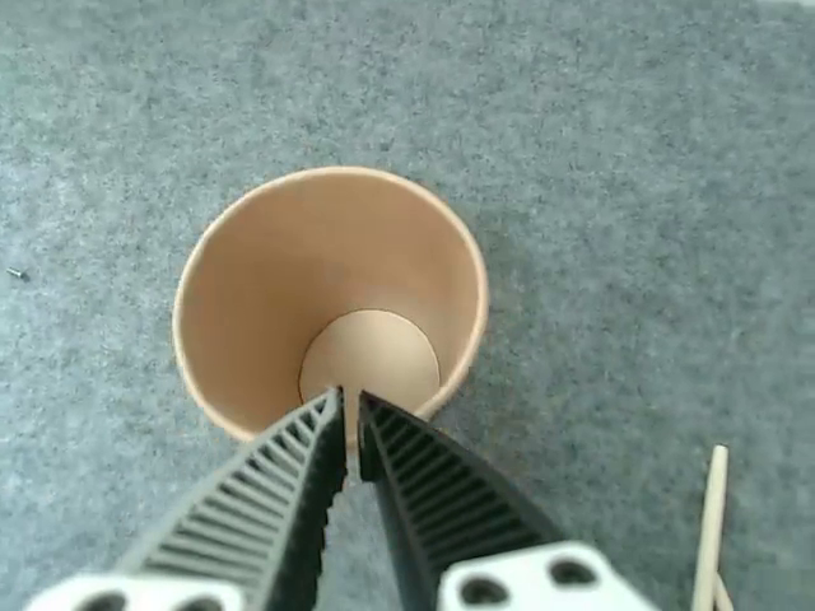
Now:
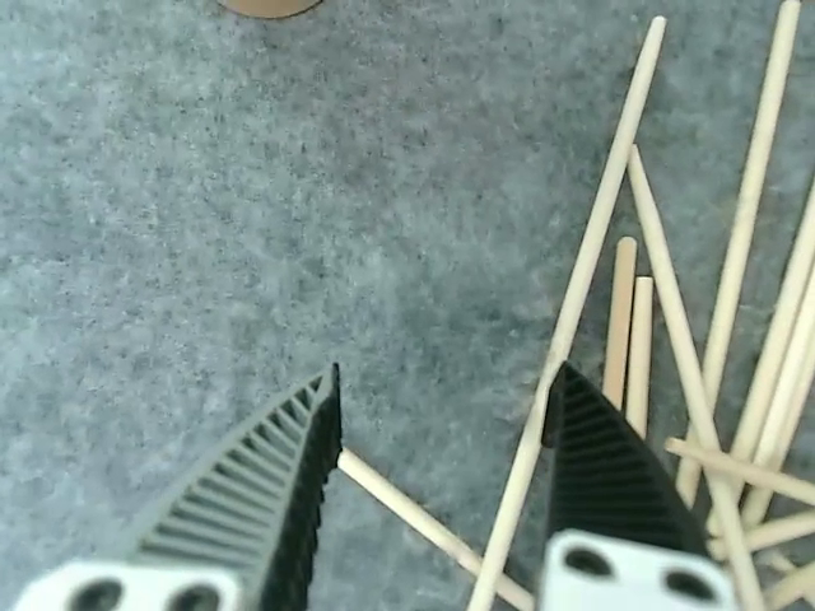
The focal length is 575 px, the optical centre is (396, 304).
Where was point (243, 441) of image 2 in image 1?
on the gripper
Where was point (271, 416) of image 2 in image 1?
on the gripper
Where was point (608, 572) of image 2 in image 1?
on the gripper
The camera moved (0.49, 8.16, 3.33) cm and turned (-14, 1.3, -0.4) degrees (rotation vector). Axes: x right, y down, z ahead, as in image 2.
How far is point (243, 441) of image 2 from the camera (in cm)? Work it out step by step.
Same point in image 1: it moves with the camera, so can't triangulate
Depth ≈ 10.4 cm
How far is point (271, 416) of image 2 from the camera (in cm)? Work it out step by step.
Same point in image 1: it moves with the camera, so can't triangulate
Depth ≈ 11.0 cm
